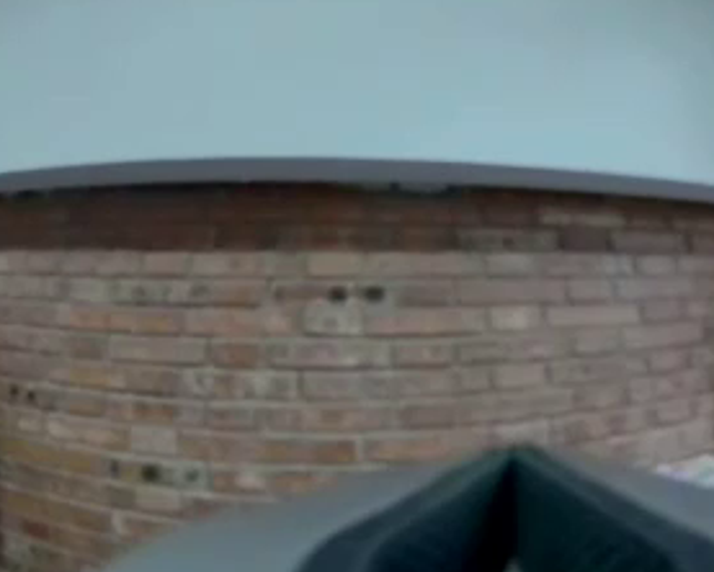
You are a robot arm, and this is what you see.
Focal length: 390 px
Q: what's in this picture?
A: a blurry view of a brick wall with a grey edge and a pale blue-grey area above it, and dark gripper fingers at the bottom.
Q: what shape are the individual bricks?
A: long, flat rectangles
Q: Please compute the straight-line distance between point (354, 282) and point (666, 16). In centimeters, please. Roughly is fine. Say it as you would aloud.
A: One hundred fifteen centimetres
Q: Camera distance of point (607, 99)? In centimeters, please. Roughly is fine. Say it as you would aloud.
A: Sixty-seven centimetres
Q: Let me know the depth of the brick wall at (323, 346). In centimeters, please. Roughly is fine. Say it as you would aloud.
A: Seventy-seven centimetres
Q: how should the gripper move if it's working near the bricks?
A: go slowly and keep the fingers from scraping the rough, hard surface.
